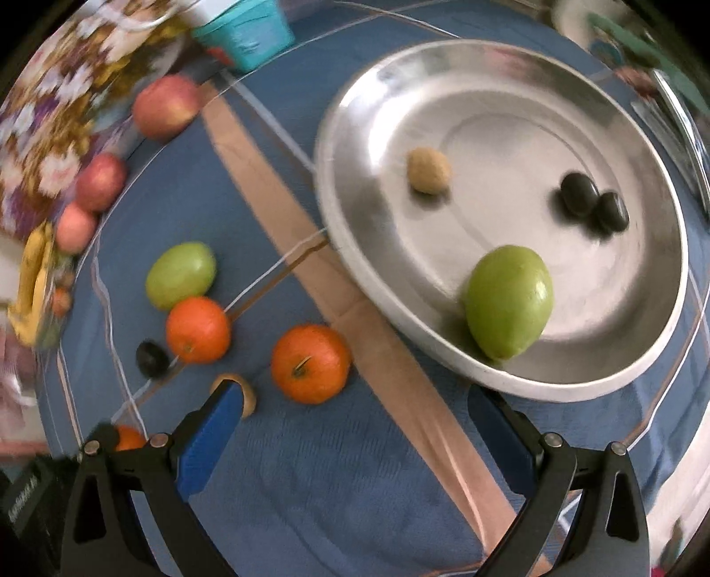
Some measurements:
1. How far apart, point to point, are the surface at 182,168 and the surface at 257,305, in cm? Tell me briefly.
15.7 centimetres
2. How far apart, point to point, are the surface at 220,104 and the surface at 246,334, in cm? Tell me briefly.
22.6 centimetres
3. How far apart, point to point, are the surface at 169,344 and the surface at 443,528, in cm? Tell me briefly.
18.5 centimetres
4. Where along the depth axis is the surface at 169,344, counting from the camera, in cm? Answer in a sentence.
It's about 12.9 centimetres away.
